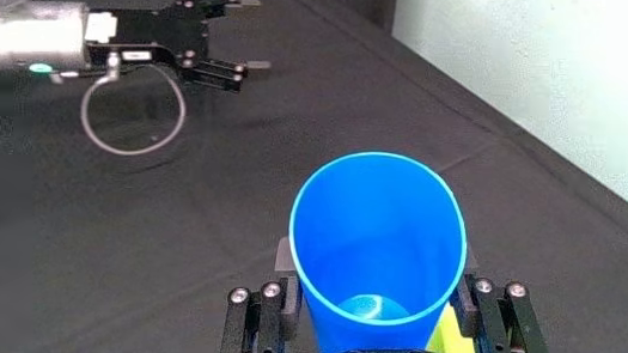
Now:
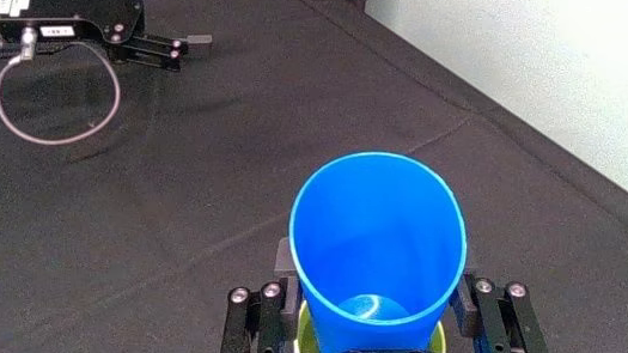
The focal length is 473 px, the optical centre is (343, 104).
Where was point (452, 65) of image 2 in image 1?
[474, 87]
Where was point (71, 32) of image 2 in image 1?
[148, 57]
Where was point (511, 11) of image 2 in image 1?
[532, 38]
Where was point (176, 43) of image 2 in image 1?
[238, 68]
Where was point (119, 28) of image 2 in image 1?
[189, 54]
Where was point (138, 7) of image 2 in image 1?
[205, 35]
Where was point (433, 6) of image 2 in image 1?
[457, 31]
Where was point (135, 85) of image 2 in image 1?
[190, 102]
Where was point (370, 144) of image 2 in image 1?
hidden
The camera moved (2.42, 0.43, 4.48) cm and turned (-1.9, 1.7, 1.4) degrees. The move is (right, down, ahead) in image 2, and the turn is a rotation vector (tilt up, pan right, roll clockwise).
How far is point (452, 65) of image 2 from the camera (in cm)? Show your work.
In image 1: (474, 87)
Lens distortion: small
Without the rotation = (474, 87) rotated by (1.9, -1.7, -1.4) degrees = (459, 68)
Shift in x = 459 − 452 = 7 px, too small to triangulate
Estimated depth ≈ 90.7 cm
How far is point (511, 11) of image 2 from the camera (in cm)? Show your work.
In image 1: (532, 38)
Lens distortion: small
Without the rotation = (532, 38) rotated by (1.9, -1.7, -1.4) degrees = (515, 18)
Shift in y = 18 − 11 = 7 px, too small to triangulate
Estimated depth ≈ 75.8 cm
